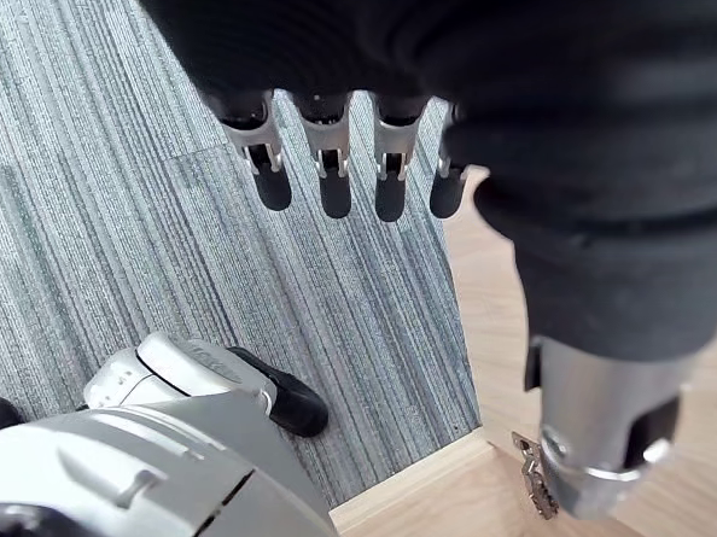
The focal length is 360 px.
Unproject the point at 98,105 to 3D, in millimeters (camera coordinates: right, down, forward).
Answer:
(-369, -231, 549)

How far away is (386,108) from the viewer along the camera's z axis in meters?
0.11

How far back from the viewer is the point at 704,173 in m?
0.04

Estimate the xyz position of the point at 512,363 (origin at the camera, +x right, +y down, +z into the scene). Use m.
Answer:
(0.195, 0.120, 0.449)

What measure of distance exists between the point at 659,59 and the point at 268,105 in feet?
0.40

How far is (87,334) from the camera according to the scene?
1.673 ft

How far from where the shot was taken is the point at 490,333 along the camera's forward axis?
0.49 m

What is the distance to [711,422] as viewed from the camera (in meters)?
0.23

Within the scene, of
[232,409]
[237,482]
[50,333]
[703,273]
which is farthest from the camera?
[50,333]

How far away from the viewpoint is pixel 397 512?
50.0 centimetres

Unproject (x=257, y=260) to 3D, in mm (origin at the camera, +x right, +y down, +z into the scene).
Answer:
(-153, -13, 570)

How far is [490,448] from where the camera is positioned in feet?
1.76

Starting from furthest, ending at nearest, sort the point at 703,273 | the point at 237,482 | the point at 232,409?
the point at 232,409
the point at 237,482
the point at 703,273

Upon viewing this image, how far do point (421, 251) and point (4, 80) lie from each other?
64.4cm

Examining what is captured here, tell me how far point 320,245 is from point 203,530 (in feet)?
1.59

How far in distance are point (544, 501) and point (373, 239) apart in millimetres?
431

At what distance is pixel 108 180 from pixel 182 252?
14.0cm

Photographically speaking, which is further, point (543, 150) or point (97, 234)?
point (97, 234)

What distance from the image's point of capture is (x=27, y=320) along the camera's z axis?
0.50m

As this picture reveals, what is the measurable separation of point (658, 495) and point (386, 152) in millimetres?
350

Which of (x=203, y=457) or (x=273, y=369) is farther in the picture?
(x=273, y=369)

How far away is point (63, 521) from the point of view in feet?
0.39

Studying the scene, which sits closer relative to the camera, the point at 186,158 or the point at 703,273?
the point at 703,273
